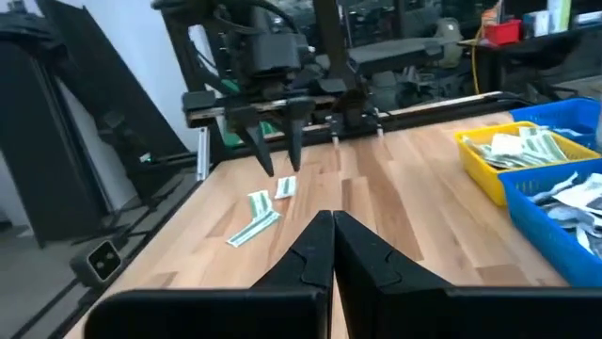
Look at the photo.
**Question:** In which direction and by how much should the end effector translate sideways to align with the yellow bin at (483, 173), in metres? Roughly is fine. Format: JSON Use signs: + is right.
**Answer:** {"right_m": 0.21}

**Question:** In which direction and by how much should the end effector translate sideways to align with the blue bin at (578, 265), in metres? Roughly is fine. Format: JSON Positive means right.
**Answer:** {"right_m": 0.20}

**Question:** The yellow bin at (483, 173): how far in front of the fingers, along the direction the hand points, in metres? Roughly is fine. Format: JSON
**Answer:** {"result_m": 0.26}

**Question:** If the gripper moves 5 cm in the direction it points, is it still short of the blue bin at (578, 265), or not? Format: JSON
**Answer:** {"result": true}

